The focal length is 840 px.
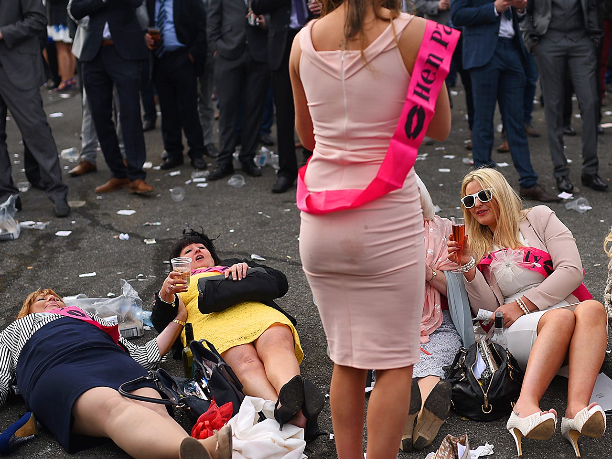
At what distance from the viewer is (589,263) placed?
5.89 meters

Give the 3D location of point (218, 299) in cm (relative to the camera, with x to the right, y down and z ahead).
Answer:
(-45, 36, 433)

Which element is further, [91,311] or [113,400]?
[91,311]

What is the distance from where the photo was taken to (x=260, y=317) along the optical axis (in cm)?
429

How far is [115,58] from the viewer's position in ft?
27.2

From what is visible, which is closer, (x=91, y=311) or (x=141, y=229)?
(x=91, y=311)

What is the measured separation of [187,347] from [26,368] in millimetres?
808

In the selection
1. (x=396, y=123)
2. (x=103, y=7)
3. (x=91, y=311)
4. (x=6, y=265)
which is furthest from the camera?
(x=103, y=7)

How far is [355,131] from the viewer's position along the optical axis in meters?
2.56

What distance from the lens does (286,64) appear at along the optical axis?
323 inches

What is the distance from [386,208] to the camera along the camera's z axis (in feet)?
8.42

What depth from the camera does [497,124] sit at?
35.9 feet

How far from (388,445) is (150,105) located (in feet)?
30.5

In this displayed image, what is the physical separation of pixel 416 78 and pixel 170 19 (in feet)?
24.3

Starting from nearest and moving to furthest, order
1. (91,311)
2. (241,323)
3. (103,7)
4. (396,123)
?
(396,123), (241,323), (91,311), (103,7)

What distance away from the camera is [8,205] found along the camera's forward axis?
7405 mm

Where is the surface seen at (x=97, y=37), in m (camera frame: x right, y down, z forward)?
(-1.99, -1.83, 8.19)

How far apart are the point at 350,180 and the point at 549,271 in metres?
1.96

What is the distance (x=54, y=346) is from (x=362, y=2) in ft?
7.68

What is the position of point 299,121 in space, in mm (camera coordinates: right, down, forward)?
(-20, -365, 2854)

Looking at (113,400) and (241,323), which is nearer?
(113,400)

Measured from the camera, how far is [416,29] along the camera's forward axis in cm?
249

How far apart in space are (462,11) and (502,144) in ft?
7.85
